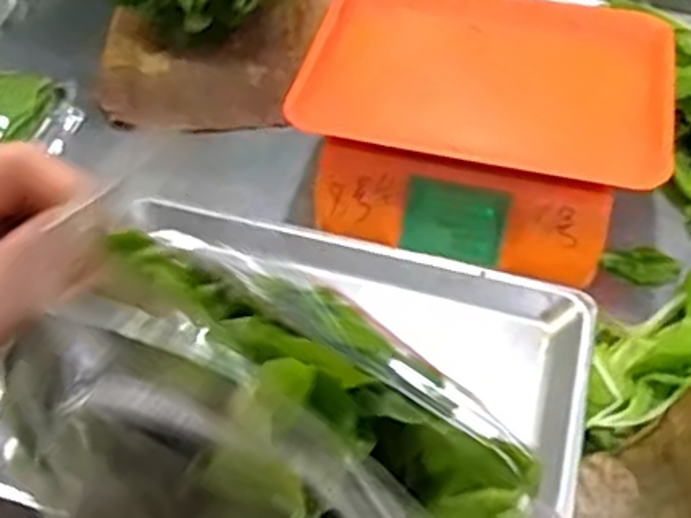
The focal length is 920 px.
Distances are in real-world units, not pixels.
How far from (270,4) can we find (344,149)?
1.144 feet

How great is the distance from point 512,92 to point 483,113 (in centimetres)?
3.6

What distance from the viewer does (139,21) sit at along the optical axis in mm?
996

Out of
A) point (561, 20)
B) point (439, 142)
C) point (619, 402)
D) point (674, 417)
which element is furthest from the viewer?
point (561, 20)

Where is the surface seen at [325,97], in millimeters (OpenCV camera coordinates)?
(-16, -129, 730)

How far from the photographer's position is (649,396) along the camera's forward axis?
63.9cm

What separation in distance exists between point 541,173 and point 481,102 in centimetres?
8.2

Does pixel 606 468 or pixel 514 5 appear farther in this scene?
pixel 514 5

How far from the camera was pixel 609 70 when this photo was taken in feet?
2.51

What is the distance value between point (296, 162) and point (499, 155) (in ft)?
0.76

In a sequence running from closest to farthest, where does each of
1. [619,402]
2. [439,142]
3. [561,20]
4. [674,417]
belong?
[674,417], [619,402], [439,142], [561,20]

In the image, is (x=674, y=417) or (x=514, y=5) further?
(x=514, y=5)

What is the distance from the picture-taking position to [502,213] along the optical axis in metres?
0.74

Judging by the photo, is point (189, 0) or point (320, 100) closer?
point (320, 100)

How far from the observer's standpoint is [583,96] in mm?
746

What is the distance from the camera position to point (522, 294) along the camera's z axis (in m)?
0.62

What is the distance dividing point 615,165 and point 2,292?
539mm

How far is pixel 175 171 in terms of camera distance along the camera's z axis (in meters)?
0.86

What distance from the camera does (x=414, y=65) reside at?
77.0 cm

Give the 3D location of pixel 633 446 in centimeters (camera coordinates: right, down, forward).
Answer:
(18.9, 12.2, 62.1)

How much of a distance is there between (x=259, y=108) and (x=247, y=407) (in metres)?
0.73

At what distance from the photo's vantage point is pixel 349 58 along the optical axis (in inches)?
30.44

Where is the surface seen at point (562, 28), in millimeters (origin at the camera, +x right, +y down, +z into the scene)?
(193, -205, 814)
